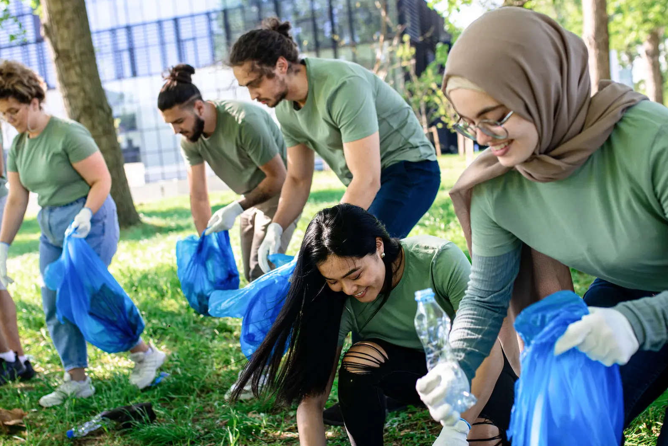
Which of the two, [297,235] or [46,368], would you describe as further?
[297,235]

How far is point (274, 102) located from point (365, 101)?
366 millimetres

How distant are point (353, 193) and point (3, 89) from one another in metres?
1.75

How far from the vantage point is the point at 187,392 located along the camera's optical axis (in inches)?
130

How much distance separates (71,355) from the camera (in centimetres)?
338

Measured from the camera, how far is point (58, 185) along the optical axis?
3.37 meters

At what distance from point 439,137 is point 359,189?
2246cm

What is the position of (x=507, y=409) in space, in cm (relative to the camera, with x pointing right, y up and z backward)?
(53, -56, -215)

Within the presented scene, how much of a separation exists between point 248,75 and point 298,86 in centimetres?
20

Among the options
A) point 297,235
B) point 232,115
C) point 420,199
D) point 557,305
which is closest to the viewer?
point 557,305

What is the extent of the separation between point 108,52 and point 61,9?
2132 cm

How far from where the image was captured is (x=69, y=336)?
3.38m

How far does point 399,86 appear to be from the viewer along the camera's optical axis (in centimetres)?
2114

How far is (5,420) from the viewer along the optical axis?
304 centimetres

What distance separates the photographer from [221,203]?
12.1 m

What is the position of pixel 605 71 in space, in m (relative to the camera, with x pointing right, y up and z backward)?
(3.10, 1.73, -8.12)

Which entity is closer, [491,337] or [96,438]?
[491,337]

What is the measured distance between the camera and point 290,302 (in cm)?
206

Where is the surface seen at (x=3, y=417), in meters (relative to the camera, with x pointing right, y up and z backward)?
(-1.44, -0.85, -3.05)

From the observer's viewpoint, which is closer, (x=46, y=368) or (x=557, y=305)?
(x=557, y=305)

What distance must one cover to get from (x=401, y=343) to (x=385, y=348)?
0.20 ft

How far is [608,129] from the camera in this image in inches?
57.1

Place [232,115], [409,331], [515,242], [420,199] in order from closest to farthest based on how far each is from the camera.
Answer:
[515,242] < [409,331] < [420,199] < [232,115]
